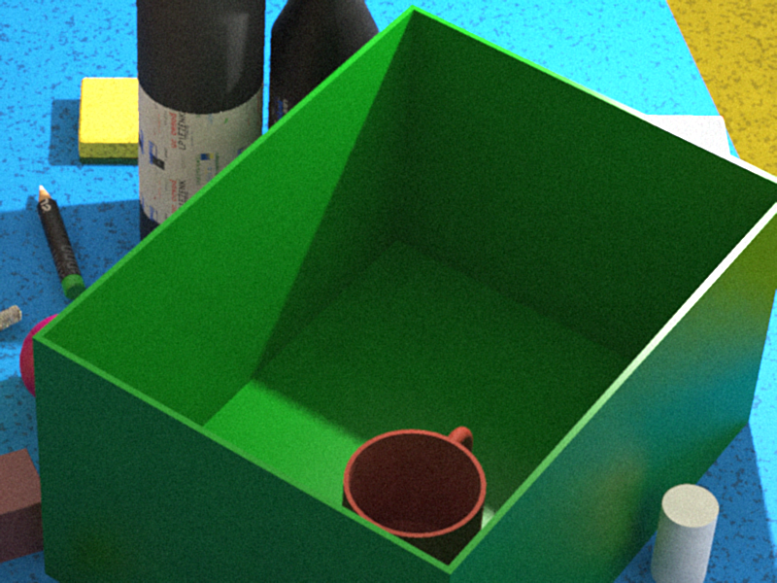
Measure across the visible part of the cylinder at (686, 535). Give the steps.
Physical size ≈ 3.5 cm
Opposite edges: (658, 530), (711, 540)
Size in pixels = sqrt((711 - 658)^2 + (540 - 530)^2) = 54 px
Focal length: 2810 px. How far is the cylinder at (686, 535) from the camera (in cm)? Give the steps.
Distance from the camera = focal length * physical size / size in pixels = 2810 * 3.5 / 54 = 182.1 cm
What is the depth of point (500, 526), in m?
1.592
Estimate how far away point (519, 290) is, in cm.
200.9
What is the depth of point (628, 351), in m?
1.977
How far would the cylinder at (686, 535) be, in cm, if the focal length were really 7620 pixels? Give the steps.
Distance from the camera = focal length * physical size / size in pixels = 7620 * 3.5 / 54 = 493.9 cm
